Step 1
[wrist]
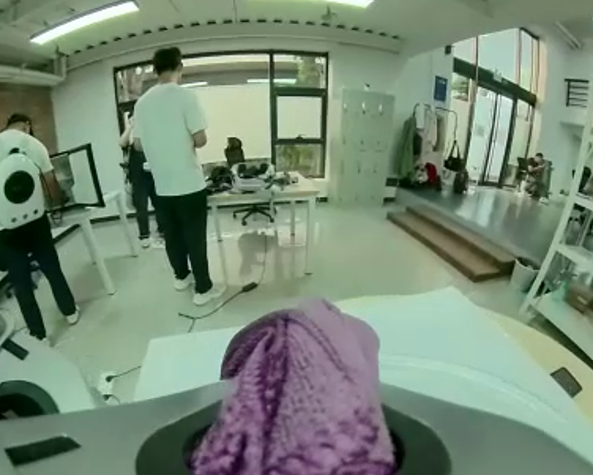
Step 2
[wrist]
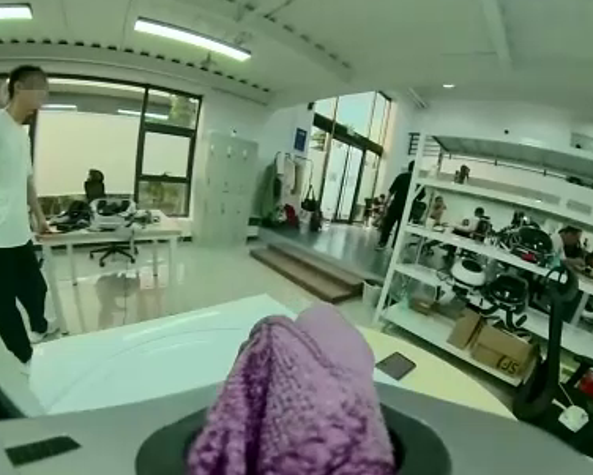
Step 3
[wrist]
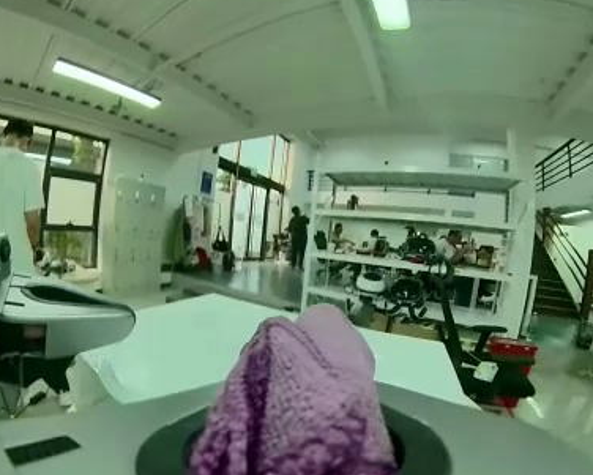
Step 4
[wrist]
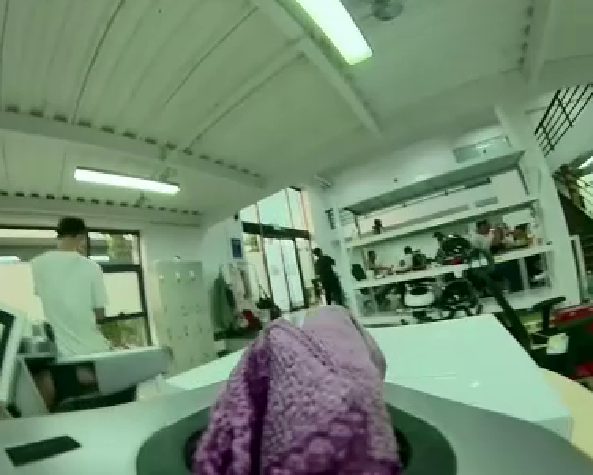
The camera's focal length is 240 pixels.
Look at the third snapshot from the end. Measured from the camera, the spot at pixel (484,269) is 1.61 m away.
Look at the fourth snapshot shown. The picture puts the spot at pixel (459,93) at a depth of 2.18 m.
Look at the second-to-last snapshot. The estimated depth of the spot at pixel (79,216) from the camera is 3.11 m.
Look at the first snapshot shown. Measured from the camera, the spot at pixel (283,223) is 3.28 m away.
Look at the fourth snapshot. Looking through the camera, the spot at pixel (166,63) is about 1.52 m away.
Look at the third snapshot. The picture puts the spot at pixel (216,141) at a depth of 3.77 m.
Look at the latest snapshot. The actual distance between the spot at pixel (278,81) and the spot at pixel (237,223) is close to 3.98 m.
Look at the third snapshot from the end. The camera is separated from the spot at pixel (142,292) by 2.18 m.
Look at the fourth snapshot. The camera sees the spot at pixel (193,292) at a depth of 3.91 m.
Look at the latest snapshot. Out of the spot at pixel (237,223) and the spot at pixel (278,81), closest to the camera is the spot at pixel (278,81).
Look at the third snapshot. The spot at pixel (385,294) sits 2.05 m from the camera.
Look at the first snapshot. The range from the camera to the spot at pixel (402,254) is 2.50 m.
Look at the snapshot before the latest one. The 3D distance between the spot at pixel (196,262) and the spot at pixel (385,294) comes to 3.93 m.
